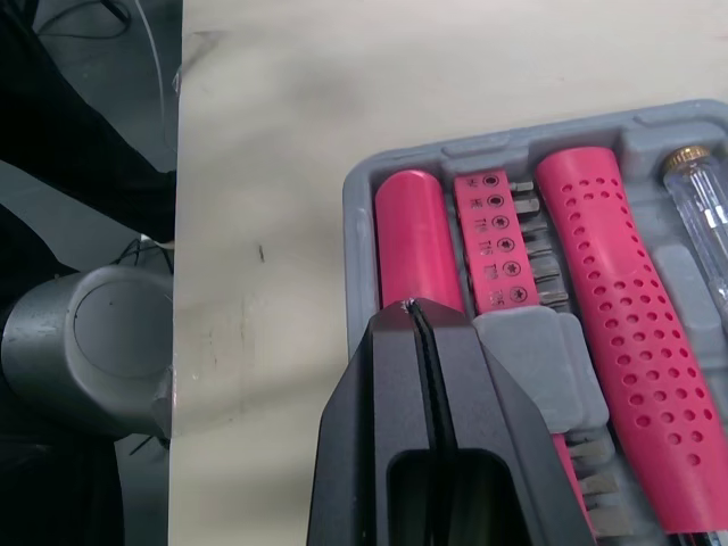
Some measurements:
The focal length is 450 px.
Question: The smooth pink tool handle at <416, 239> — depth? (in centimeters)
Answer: 12.9

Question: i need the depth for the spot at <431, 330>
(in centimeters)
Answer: 7.7

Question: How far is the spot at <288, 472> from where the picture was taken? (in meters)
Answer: 0.118

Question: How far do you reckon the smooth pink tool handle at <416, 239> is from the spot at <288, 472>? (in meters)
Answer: 0.073

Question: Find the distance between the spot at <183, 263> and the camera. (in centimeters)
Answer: 16.1

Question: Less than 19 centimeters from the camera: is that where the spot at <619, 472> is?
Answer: yes

